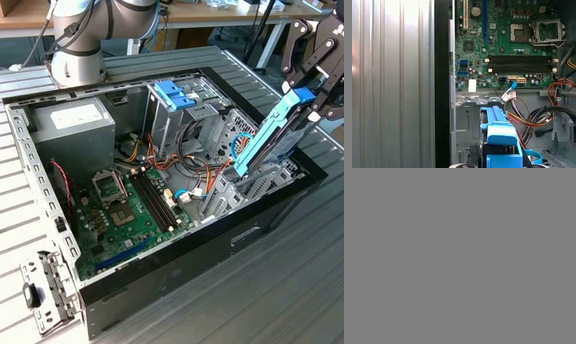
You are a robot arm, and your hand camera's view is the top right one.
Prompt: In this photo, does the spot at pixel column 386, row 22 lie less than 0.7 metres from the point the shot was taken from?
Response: yes

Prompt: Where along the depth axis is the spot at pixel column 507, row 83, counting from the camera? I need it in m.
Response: That's 0.426 metres.

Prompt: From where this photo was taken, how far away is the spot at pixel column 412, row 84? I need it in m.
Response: Approximately 0.443 metres.

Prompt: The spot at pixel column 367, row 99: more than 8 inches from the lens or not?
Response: yes

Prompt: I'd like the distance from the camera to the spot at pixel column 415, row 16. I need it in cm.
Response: Maybe 44.2 centimetres.

